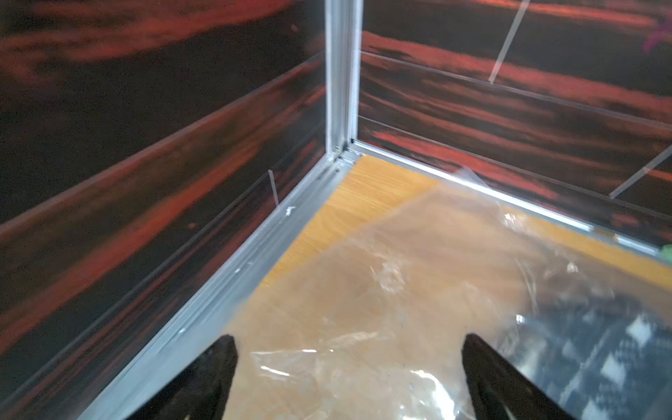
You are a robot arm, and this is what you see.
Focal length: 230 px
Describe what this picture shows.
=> Two dark gripper fingertips reach over a clear plastic sheet or bag and a dark blue and white checked item, on a wood-coloured surface in a metal-framed corner with dark, red-streaked walls.
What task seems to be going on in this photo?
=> Possibly handling or bagging a checked item
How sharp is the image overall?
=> Soft and somewhat blurry
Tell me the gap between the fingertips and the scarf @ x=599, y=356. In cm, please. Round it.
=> 33 centimeters
